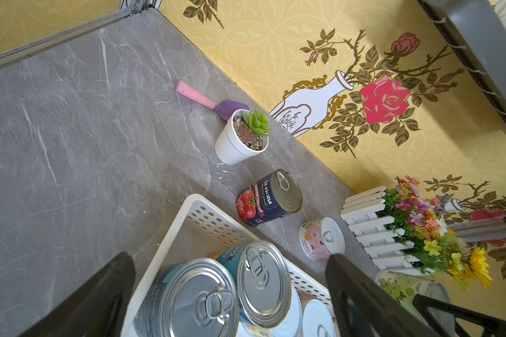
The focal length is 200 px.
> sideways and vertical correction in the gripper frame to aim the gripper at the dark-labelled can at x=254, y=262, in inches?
right by 1.4; down by 5.6
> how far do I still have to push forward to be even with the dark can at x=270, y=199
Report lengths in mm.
202
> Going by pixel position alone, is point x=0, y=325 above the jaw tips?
nope
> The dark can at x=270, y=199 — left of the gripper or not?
nope
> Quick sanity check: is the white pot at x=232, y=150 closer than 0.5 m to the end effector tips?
yep
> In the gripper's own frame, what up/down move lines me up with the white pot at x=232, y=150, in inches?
down by 3.7
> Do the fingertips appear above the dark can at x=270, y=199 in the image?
nope
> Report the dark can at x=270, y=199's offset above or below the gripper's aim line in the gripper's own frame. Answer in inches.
down by 5.2
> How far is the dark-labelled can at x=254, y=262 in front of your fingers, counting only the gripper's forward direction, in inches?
4.1
